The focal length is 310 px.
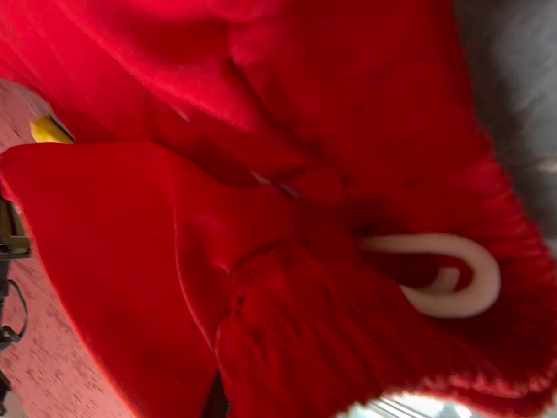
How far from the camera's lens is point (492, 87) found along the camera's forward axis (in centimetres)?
7.6

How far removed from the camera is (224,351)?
8.2 cm

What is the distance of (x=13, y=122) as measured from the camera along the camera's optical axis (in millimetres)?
602

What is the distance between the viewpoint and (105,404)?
772 mm

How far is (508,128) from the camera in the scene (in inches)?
3.22

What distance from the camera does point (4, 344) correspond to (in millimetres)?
362

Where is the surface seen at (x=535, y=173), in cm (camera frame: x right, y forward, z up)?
(6.5, 8.7, 0.9)

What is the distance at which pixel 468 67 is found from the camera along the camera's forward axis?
0.07 metres

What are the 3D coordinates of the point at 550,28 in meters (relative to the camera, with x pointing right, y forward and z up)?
(0.051, 0.064, 0.032)

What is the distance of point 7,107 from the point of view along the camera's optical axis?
0.56 metres

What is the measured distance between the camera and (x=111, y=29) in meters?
0.09

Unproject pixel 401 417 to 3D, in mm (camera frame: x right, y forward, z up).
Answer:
(141, 393, -229)
